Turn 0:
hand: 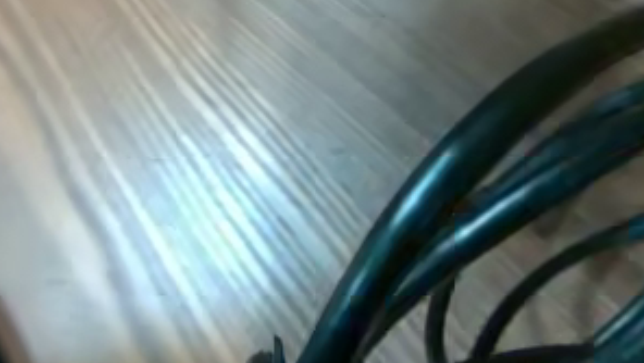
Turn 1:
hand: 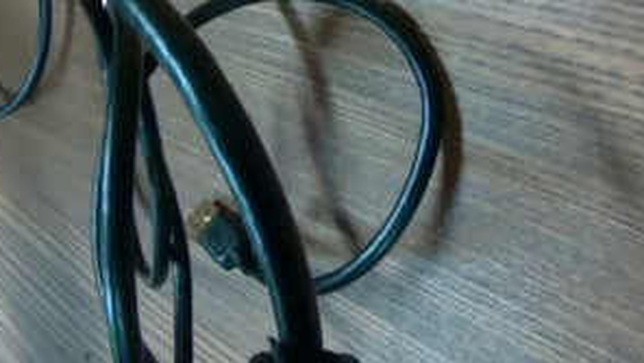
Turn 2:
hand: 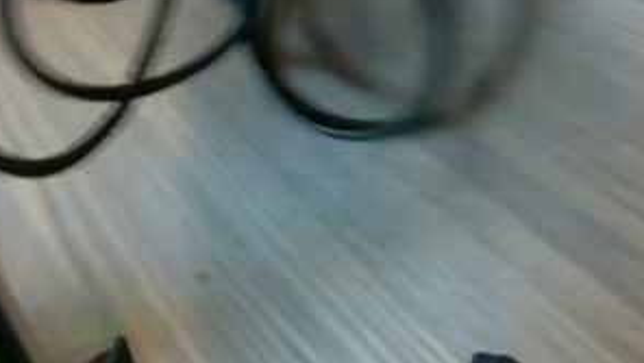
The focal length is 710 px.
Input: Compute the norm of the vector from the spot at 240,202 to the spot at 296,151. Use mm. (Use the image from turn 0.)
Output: It's about 39 mm.
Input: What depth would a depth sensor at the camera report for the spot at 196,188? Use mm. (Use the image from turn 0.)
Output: About 334 mm.
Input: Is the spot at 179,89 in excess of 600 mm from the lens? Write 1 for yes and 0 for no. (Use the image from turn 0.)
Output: 0
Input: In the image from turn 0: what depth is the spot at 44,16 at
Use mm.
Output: Depth: 409 mm.
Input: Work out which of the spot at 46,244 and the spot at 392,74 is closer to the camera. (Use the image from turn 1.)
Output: Pretty sure it's the spot at 392,74.
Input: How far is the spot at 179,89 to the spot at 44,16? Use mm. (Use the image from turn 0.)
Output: About 128 mm, straight-line.
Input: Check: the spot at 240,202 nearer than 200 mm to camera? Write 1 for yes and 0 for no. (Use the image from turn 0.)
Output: 0
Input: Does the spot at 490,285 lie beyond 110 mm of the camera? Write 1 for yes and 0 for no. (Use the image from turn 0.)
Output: 1
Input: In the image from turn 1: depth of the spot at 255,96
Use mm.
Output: That's 235 mm.
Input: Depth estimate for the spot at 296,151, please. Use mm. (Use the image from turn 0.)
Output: It's roughly 300 mm from the lens.
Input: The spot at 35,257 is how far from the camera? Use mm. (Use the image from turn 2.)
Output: 417 mm, roughly.
